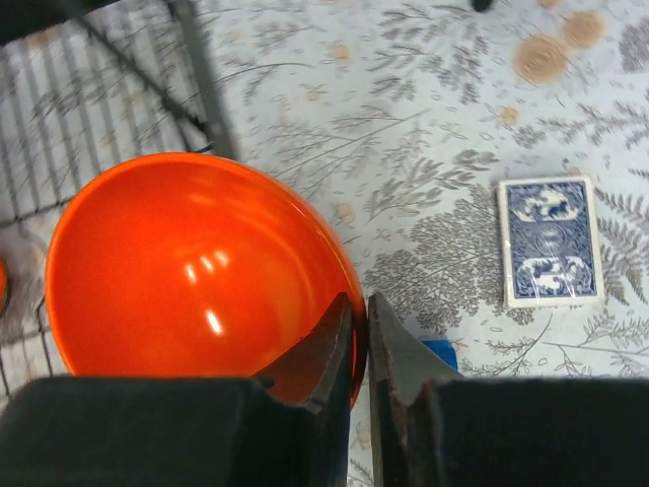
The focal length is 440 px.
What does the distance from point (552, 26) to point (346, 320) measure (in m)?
0.333

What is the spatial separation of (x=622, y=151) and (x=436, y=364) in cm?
31.2

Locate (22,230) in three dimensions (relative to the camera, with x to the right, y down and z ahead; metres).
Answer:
(-0.248, -0.010, 0.382)

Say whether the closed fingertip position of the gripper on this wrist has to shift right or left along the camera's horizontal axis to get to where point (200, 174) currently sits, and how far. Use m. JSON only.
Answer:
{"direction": "left", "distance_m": 0.053}

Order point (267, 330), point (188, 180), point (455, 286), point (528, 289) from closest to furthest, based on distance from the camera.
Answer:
1. point (188, 180)
2. point (267, 330)
3. point (528, 289)
4. point (455, 286)

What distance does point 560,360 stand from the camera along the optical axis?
29.4 cm

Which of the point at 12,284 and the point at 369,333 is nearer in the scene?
the point at 369,333

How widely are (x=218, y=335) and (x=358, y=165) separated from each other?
7.81 inches

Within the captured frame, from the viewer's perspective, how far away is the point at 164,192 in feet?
0.520

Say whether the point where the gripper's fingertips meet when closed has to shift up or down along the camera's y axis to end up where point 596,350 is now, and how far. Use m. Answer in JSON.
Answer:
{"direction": "down", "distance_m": 0.055}

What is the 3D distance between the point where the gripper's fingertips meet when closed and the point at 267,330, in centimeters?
4.7

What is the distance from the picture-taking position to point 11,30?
410 mm

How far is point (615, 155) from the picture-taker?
306 mm

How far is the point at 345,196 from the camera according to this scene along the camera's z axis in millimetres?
338

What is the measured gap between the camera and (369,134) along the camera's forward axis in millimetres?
342

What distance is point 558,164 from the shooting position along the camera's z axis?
313 millimetres

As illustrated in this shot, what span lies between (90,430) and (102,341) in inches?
6.00

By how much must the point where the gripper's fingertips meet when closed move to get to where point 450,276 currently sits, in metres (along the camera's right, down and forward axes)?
(0.081, 0.004, 0.167)

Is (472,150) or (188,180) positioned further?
(472,150)

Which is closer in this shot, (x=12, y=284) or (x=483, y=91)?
(x=483, y=91)

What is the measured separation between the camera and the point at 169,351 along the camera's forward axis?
180mm

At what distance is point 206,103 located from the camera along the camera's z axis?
0.369 meters

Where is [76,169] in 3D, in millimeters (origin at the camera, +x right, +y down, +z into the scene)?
(-205, -61, 381)

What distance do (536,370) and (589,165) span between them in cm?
15.6

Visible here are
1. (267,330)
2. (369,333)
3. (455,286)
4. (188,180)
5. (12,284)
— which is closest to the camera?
(369,333)

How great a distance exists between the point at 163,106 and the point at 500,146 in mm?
274

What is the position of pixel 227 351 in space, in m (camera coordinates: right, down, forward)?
(-0.039, 0.044, 0.181)
